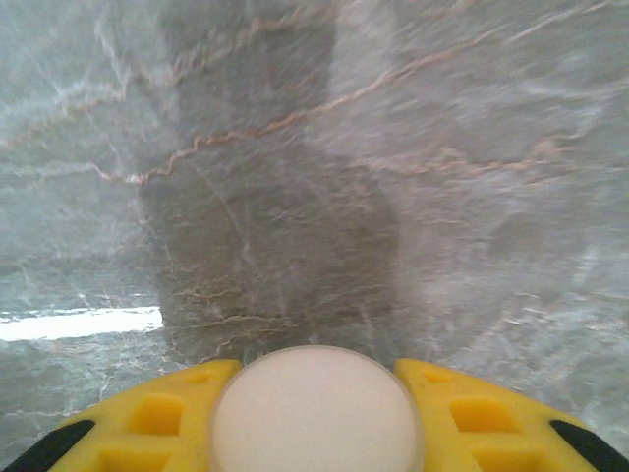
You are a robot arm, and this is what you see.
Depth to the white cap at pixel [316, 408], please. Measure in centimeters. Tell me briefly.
Looking through the camera, the white cap at pixel [316, 408] is about 6.6 centimeters away.
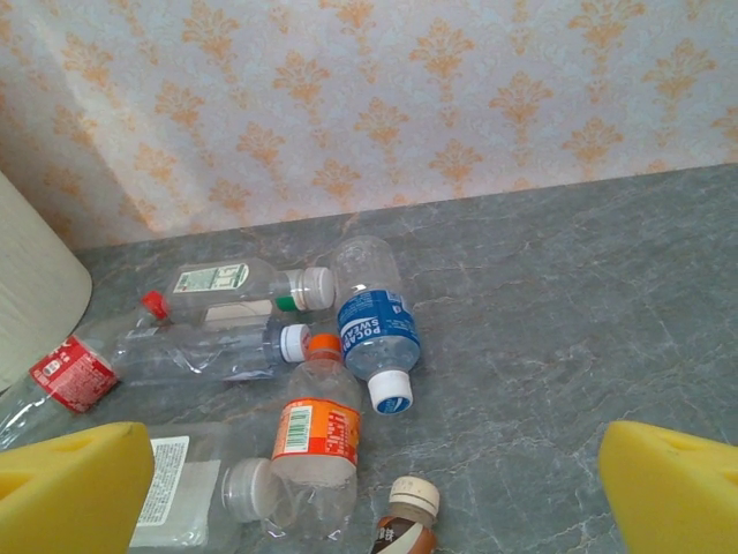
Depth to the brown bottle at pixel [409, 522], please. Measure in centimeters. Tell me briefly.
Looking through the camera, the brown bottle at pixel [409, 522] is about 27.0 centimeters away.
